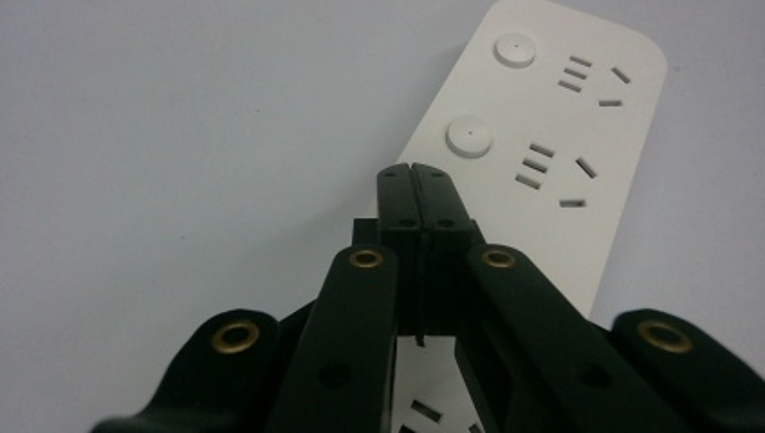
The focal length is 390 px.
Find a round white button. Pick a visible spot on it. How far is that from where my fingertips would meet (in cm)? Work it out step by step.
Where the fingertips would meet: at (417, 223), depth: about 11.2 cm
Round white button: at (468, 132), depth: about 12.9 cm
Ahead = object depth - fingertip depth = 12.9 - 11.2 = 1.7 cm
Right of the fingertips: about 1.8 cm
Down from the fingertips: about -3.0 cm
Straight-line distance = sqrt(ahead^2 + right^2 + down^2) = sqrt(1.7^2 + 1.8^2 + (-3.0)^2) = 3.9 cm
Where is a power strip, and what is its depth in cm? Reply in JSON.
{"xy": [533, 130], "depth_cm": 13.1}
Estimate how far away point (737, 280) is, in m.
0.141
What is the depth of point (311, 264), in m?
0.142
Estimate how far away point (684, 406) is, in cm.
5.0
